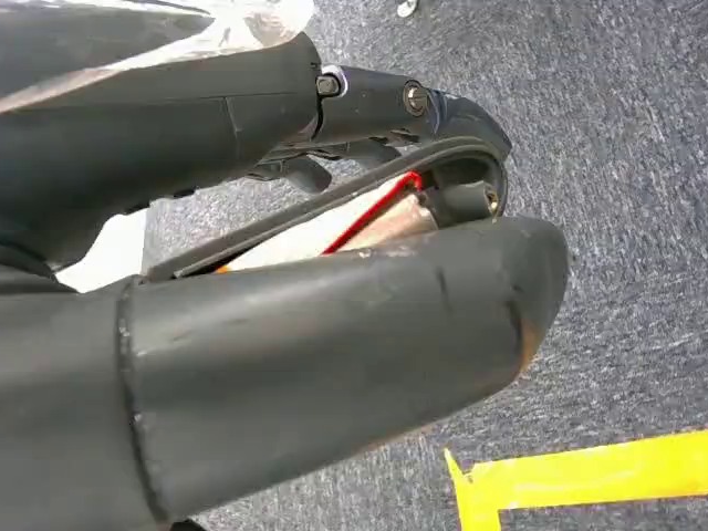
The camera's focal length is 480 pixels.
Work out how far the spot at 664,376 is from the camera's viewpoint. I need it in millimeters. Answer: 323 mm
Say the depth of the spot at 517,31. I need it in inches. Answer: 18.7 in
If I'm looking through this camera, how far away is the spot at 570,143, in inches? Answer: 16.1 in
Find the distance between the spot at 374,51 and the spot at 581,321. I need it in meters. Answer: 0.432 m
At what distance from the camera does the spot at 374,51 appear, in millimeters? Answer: 618 mm
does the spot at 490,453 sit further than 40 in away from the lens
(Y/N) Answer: N
